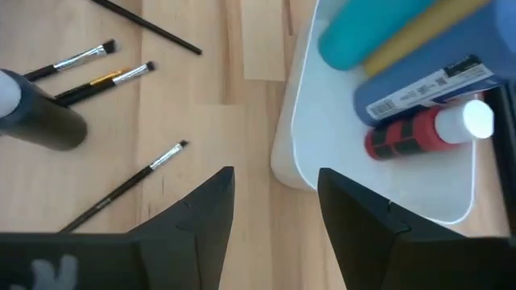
Distance of the small bottle located at (441, 128) from the lens?
1: 10.0 centimeters
2: 18.6 centimeters
3: 5.4 centimeters
-> 2
Is the purple-blue paint bottle located at (463, 64) inside 24 centimeters of the manipulator's finger tips?
1: No
2: Yes
-> 2
Does the teal bottle located at (368, 20) lie closer than 9 centimeters to the tips of the claw?
1: Yes
2: No
-> 2
Calculate the tool-frame translation, excluding approach, that aligns the gripper with the small bottle located at (441, 128).
1: left 12.3 centimeters, up 0.2 centimeters
2: right 12.3 centimeters, up 0.2 centimeters
-> 2
